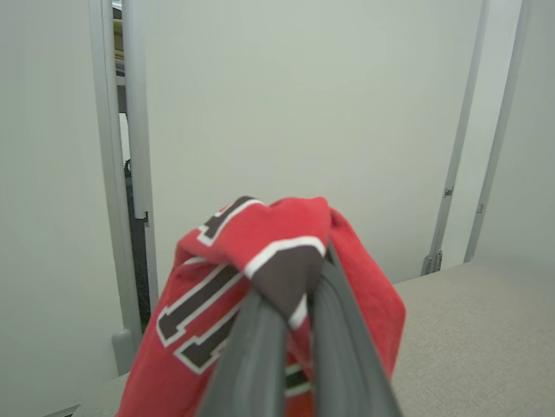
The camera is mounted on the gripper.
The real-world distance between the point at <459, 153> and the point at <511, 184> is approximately 21 cm.
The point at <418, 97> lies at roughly 81 cm from the camera.
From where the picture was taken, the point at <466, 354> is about 43 cm away.
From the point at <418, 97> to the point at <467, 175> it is 37 cm.
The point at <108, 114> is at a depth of 50 cm.
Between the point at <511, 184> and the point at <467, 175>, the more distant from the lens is the point at <467, 175>.
